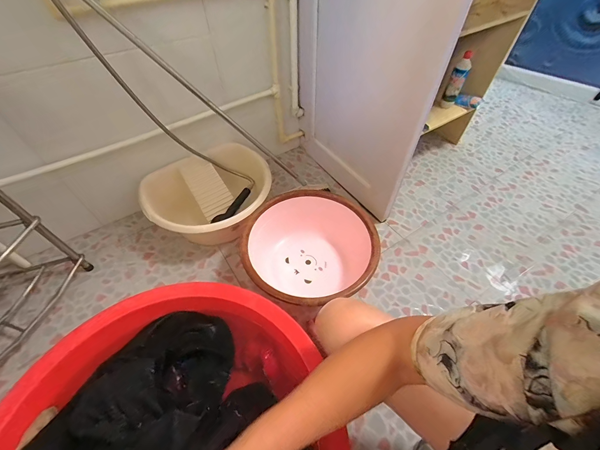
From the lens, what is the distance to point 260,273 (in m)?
0.883

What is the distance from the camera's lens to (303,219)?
959 millimetres

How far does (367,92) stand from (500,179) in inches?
30.86

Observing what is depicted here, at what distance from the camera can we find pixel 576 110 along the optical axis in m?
1.698

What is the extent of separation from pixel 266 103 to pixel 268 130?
0.106 metres

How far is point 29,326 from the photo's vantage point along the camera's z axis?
0.775 m

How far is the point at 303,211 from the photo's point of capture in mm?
948

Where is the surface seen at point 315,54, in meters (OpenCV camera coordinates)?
(0.055, -0.612, 0.959)

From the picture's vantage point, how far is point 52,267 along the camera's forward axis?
898mm

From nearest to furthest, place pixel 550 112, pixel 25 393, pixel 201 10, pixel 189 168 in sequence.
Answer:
pixel 25 393, pixel 201 10, pixel 189 168, pixel 550 112

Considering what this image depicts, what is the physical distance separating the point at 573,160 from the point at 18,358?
2.372 metres

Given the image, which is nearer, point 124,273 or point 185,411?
point 185,411

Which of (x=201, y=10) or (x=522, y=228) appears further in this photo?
(x=522, y=228)

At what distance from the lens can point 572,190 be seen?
118.4 cm

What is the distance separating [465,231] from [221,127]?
3.316 ft

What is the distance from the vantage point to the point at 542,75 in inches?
73.16

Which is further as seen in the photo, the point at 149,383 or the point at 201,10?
the point at 201,10

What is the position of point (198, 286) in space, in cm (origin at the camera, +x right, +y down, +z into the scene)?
(-26.1, 15.9, 68.7)

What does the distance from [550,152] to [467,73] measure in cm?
76.6

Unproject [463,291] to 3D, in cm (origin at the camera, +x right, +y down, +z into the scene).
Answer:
(53.3, 21.5, 86.7)

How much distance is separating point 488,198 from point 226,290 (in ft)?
3.741

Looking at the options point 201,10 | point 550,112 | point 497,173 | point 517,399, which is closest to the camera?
point 517,399

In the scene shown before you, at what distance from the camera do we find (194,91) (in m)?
0.778
